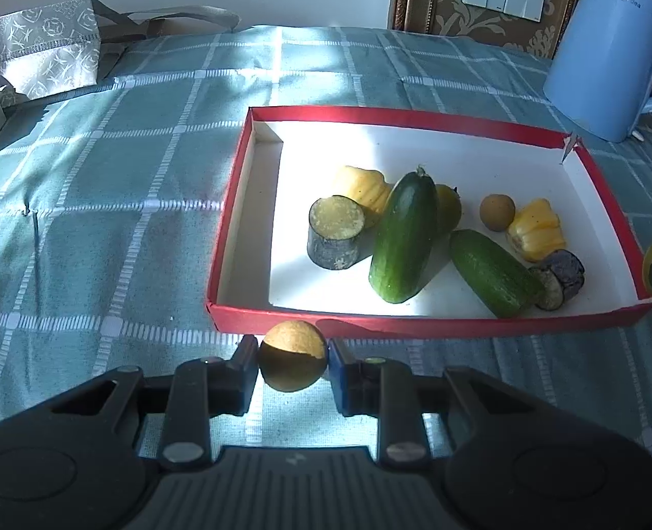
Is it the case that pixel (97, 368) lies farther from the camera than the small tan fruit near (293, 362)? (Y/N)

Y.

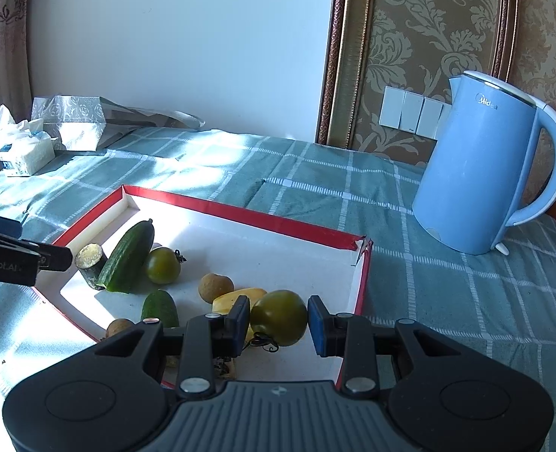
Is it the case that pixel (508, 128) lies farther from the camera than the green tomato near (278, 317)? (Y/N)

Y.

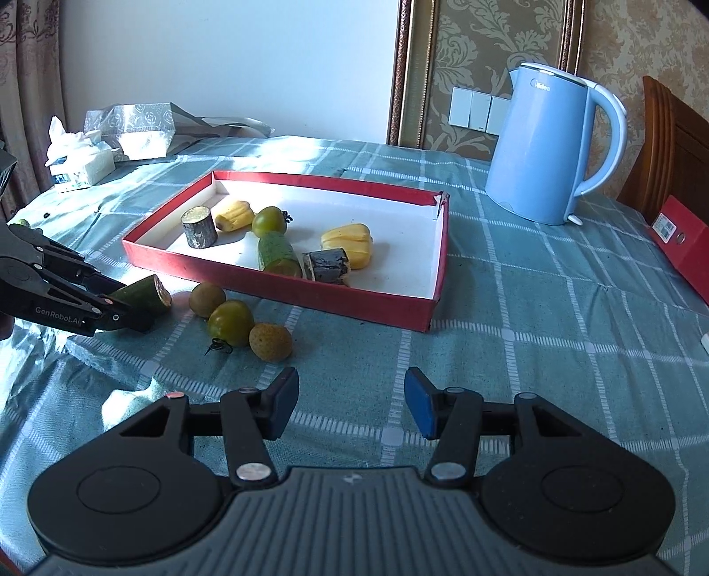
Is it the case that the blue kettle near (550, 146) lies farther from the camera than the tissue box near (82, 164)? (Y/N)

N.

